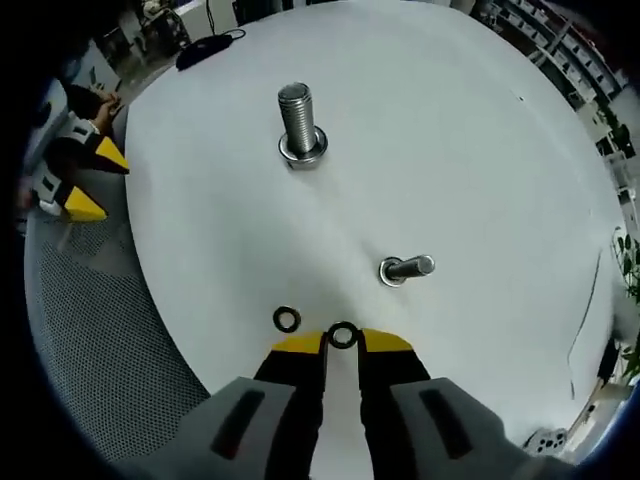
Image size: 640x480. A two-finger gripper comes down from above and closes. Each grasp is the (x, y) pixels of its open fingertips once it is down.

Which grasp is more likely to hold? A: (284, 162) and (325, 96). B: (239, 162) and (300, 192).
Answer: A

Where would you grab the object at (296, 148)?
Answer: [[272, 114], [331, 135]]

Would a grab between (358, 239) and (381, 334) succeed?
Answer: No

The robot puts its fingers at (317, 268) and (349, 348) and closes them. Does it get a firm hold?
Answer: No

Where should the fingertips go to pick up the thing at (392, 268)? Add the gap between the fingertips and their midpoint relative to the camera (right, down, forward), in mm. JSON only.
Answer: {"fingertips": [[394, 222], [411, 315]], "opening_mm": 57, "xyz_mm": [42, 18, 119]}

